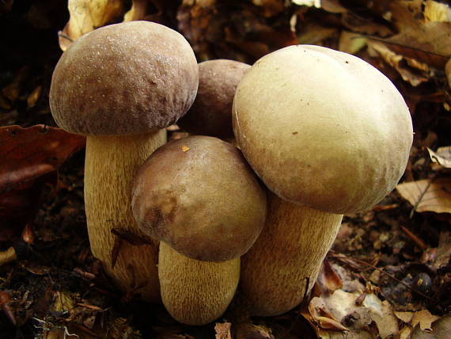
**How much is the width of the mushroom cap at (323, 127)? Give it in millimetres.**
65 millimetres wide.

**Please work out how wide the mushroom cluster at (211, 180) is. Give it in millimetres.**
It measures about 127 millimetres.

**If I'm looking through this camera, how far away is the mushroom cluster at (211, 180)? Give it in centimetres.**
Close to 21.5 centimetres.

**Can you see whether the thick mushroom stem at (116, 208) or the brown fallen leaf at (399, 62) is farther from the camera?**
My answer is the brown fallen leaf.

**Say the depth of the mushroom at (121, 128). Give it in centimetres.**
About 21.7 centimetres.

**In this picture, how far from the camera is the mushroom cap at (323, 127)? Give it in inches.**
Depth: 7.9 inches.

